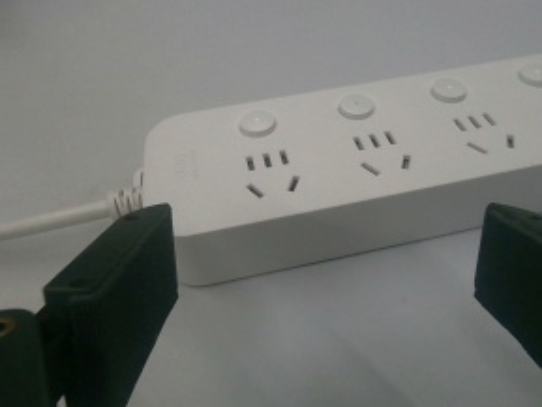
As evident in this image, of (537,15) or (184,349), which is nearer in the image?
(184,349)

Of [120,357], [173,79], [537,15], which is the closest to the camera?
[120,357]

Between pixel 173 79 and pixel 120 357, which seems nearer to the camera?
pixel 120 357

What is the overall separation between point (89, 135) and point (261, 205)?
129 mm

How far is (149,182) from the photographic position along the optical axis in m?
0.148

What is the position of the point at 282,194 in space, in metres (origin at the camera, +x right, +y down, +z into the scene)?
(0.004, -0.003, 0.140)

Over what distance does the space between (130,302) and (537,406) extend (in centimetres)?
12.2

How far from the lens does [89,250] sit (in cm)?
7.6

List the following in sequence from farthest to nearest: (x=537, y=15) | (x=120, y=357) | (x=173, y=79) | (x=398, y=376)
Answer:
1. (x=537, y=15)
2. (x=173, y=79)
3. (x=398, y=376)
4. (x=120, y=357)

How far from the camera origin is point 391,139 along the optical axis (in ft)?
0.517

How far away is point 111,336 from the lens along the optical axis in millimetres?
67

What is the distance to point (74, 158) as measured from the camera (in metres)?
0.207

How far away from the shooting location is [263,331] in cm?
14.1

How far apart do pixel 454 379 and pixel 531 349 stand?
55 millimetres

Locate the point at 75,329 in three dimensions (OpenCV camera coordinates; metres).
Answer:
(-0.030, 0.019, 0.063)

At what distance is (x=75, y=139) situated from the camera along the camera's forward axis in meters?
0.217

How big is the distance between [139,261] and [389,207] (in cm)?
9.2

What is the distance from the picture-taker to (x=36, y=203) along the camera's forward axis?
18.8 centimetres

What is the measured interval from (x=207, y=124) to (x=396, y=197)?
8.1 cm

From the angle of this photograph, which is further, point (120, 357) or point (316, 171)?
point (316, 171)

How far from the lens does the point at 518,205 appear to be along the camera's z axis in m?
0.158

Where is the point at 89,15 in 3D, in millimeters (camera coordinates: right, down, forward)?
(-143, -148, 321)

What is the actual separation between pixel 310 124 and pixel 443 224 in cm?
6.5
